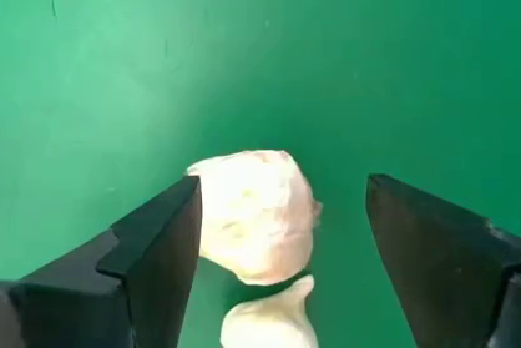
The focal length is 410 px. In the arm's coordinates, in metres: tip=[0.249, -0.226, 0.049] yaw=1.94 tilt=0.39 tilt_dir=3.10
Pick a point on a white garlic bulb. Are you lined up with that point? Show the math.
White garlic bulb: pixel (252, 216)
Going straight down, the gripper lands at: (273, 191)
Offset right in the image ≈ -0.006 m
Offset up in the image ≈ -0.007 m
Image right, in the arm's axes = (cos(yaw), sin(yaw)) = (cos(1.94), sin(1.94)) = (-0.361, 0.933)
Image up, in the arm's axes = (-sin(yaw), cos(yaw)) = (-0.933, -0.361)
Move = offset right × image right + offset up × image up = -0.006 × (-0.361, 0.933) + (-0.007) × (-0.933, -0.361) = (0.009, -0.003) m
New position = tip + move = (0.249, -0.226) + (0.009, -0.003) = (0.258, -0.229) m
Distance to move = √(0.009² + (-0.003)²) = 0.009 m
Lined up (within 0.02 m)? 0.009 < 0.02, so yes
